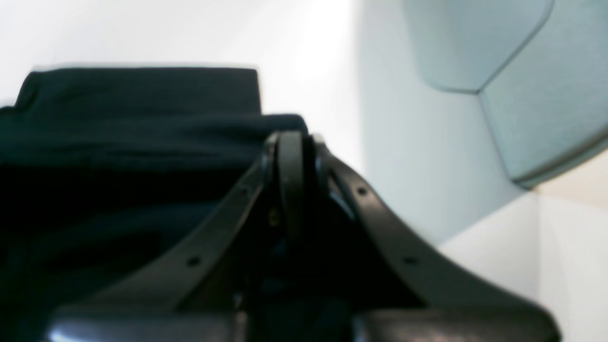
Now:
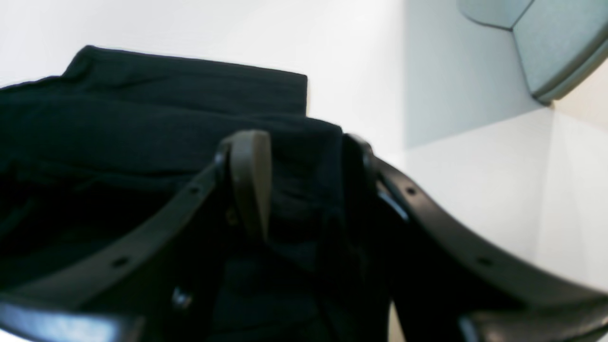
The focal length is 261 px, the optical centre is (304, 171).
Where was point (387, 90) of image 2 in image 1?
hidden
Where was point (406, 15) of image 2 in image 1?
[360, 87]
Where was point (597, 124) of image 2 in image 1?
[586, 201]
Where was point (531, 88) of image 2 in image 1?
[510, 172]
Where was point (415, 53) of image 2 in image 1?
[375, 138]
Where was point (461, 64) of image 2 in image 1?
[429, 145]
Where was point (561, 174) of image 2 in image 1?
[560, 283]
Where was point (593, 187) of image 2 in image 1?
[597, 293]
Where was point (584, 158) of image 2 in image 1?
[581, 253]
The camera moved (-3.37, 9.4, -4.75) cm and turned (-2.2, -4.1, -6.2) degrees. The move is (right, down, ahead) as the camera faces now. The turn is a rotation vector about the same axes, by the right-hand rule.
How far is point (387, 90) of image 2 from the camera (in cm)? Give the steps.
Match in image 1: hidden, so can't triangulate
Estimated depth ≈ 24.7 cm
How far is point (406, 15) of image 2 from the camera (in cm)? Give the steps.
Match in image 1: (360, 87)
Lens distortion: small
With the camera's turn undone = (360, 87) rotated by (2.2, 4.1, 6.2) degrees = (390, 82)
Parallax in y = 82 - 15 = 67 px
Pixels from centre = 82 - 171 = -89 px
Depth = (focal length × move down - pixels from centre × move ahead) / parallax = (261 × 9.4 - (-89) × (-4.75)) / 67 = (2453.4 - 422.75) / 67 = 2030.65 / 67 = 30.3 cm
